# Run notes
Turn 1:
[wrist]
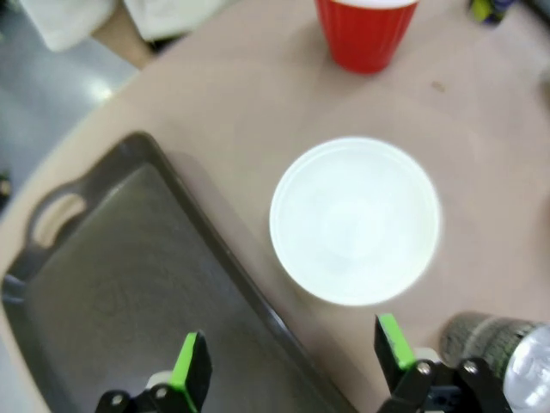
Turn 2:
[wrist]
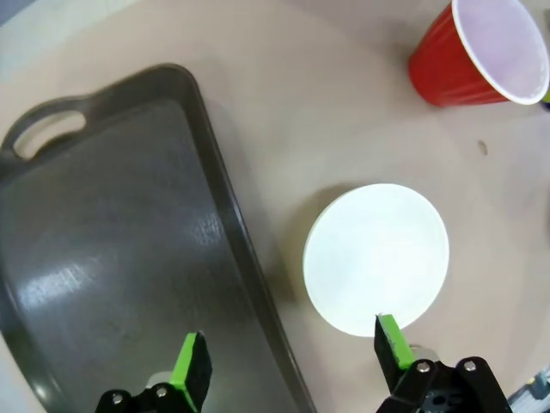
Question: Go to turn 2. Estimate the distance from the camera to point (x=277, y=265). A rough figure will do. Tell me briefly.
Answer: I'd estimate 250 millimeters.

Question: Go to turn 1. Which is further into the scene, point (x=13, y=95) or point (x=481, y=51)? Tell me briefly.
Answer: Point (x=13, y=95) is the more distant one.

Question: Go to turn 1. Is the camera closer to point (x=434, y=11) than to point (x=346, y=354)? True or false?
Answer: False.

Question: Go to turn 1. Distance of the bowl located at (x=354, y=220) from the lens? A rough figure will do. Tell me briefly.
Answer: Its depth is about 233 millimeters.

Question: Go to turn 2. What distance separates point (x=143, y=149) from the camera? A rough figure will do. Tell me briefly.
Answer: About 220 millimeters from the camera.

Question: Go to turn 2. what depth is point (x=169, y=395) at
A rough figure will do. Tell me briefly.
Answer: I'd estimate 90 millimeters.

